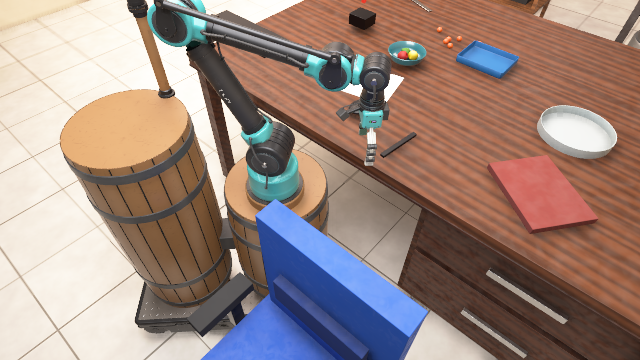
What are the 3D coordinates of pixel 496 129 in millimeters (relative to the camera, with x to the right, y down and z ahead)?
(670, -192, 1516)

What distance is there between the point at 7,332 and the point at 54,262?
358 millimetres

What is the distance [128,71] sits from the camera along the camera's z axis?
10.360 feet

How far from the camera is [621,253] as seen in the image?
3.795 feet

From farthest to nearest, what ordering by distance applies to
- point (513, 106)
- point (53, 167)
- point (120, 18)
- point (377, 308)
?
1. point (120, 18)
2. point (53, 167)
3. point (513, 106)
4. point (377, 308)

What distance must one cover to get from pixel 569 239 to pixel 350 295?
0.760 m

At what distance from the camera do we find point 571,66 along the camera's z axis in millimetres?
1813

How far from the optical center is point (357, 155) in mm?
1415

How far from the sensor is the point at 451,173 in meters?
1.361

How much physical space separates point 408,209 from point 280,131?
127.3 cm

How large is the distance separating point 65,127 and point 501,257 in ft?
4.575

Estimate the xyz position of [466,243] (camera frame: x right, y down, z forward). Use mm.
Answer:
(500, 217, 1364)

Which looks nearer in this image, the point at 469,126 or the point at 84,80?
the point at 469,126

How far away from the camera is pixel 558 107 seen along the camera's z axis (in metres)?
1.565

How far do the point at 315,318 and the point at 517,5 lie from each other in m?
3.321

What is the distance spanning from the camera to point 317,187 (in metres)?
1.394

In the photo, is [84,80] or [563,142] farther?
[84,80]

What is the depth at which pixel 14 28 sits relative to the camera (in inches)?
141.48

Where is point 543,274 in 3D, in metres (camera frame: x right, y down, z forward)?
(0.635, 0.269, 1.135)

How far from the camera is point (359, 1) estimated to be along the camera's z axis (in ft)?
7.325

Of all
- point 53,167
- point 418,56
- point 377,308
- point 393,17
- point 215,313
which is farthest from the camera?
point 53,167

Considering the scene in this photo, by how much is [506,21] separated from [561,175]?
3.717ft

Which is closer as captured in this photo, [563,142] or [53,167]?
[563,142]
